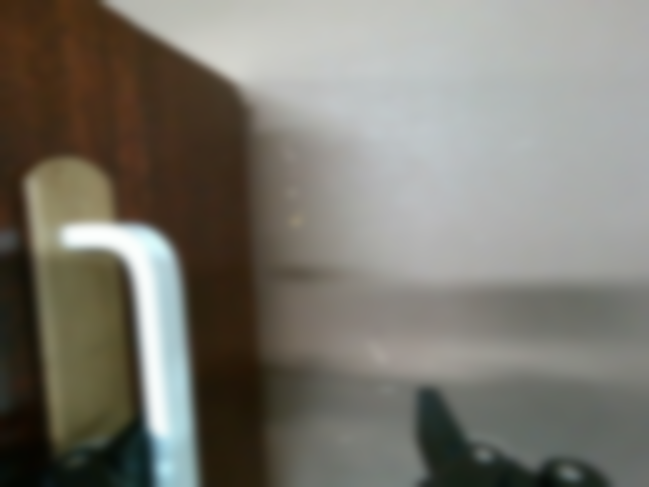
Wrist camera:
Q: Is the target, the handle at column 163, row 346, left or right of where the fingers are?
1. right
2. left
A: 2
